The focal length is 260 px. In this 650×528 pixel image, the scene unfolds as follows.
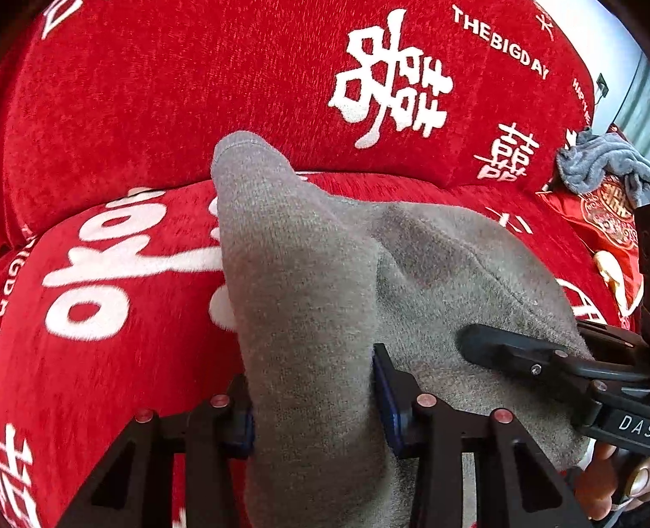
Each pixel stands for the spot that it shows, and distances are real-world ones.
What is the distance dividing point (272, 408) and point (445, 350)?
91 millimetres

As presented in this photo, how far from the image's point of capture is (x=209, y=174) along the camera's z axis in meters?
0.299

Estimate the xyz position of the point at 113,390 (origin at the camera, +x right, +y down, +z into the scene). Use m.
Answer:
(-0.159, 0.091, 0.132)

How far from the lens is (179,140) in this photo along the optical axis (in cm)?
24.2

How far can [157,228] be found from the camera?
0.249m

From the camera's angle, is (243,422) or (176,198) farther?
(176,198)

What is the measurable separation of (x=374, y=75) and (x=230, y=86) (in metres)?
0.167

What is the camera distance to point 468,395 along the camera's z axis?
104mm

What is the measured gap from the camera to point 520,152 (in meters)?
0.416

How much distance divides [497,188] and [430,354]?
54.9 centimetres

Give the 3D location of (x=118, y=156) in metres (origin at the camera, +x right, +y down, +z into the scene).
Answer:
(-0.241, -0.132, 0.220)

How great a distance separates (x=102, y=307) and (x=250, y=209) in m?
0.183

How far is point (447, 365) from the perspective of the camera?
115mm

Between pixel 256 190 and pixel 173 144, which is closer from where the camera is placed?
pixel 256 190

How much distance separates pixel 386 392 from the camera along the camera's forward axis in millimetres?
81

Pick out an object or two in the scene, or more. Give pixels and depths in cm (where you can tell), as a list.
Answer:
- shiny red cushion (606, 214)
- backrest cushion (194, 91): 20.8 cm
- crumpled grey cloth (602, 162)
- grey knitted garment (305, 289): 10.5 cm

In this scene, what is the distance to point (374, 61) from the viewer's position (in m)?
0.246
